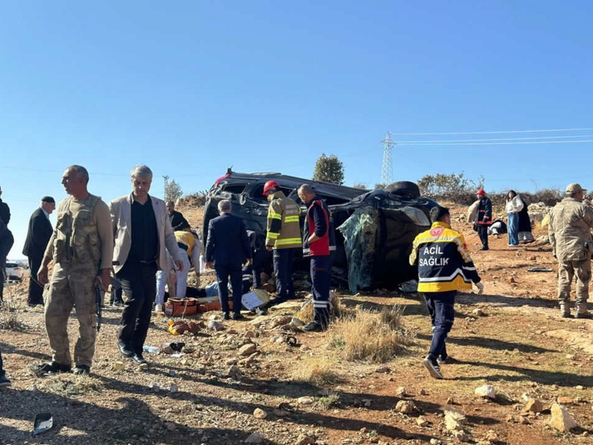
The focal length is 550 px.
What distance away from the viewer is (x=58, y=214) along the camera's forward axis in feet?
14.9

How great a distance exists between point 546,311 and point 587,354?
7.34 ft

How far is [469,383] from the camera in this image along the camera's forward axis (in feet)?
16.1

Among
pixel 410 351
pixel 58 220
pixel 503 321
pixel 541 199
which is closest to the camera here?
pixel 58 220

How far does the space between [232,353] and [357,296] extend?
3.36 meters

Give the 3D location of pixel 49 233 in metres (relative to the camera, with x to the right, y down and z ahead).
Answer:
(-3.63, 0.16, 8.10)

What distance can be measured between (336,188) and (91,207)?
19.5ft

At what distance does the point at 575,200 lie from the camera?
759 centimetres

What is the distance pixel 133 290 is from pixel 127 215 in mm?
669

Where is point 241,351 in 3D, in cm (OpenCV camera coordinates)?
(-58, 135, 578)

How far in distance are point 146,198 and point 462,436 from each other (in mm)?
3264

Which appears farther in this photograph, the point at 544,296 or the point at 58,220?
the point at 544,296

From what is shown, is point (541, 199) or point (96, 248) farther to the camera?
point (541, 199)

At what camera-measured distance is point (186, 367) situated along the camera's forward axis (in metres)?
5.28

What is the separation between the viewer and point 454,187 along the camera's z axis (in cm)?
2614

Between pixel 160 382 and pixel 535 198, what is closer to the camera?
pixel 160 382

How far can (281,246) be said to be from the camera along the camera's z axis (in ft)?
26.3

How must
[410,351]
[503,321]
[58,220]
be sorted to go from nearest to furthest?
[58,220], [410,351], [503,321]

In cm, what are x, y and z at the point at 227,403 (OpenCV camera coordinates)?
(-54, 141, 430)

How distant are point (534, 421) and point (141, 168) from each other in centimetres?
380

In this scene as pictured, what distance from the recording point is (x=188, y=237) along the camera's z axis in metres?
8.75

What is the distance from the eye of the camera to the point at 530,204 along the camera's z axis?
2167 centimetres

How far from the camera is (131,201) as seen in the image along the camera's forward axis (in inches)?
196
